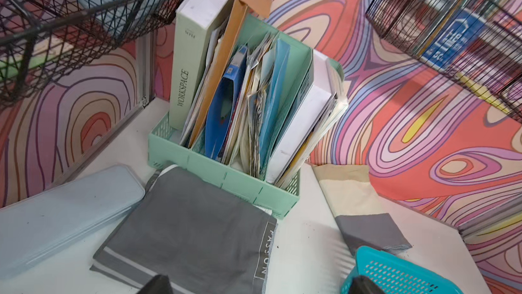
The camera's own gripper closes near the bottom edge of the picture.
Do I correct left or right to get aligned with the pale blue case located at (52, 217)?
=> Left
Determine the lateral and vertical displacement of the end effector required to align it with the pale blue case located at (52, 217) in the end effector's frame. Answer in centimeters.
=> Left 30.8 centimeters and down 11.9 centimeters
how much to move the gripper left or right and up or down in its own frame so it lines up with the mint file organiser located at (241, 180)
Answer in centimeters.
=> Left 3.7 centimeters and down 13.6 centimeters
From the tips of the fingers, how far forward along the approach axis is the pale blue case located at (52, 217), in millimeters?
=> 189 millimeters
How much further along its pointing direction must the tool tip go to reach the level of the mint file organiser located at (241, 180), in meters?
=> 0.322 meters
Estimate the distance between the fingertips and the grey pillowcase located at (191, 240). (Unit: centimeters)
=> 33.9 centimeters
